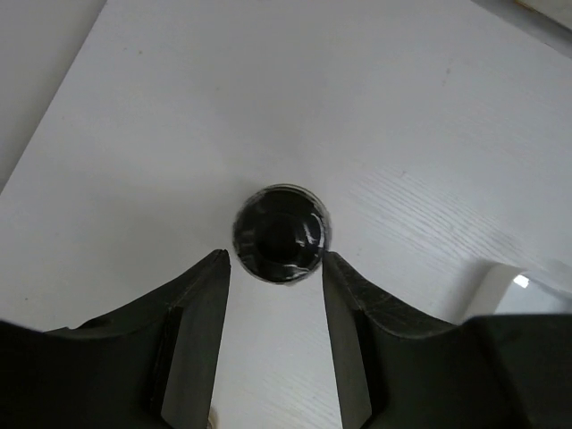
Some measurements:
**Question:** Seen from the camera, which is farther off, the surface at (x=212, y=378) or the surface at (x=421, y=96)?
**Answer:** surface at (x=421, y=96)

**Question:** For the log: distance between the surface at (x=508, y=148) and the surface at (x=227, y=222), in mm?
**Answer:** 256

**Question:** Camera-to-surface at (x=489, y=147) range, in mm?
**Answer:** 305

**Question:** Guess how far the surface at (x=549, y=180) is from the lens. [mm]
**Answer:** 304

**Question:** the surface at (x=227, y=222) further than 200 mm from cam
**Answer:** yes

**Question:** I need to know if the surface at (x=69, y=23) is closer than 720 mm to the camera.
**Answer:** yes

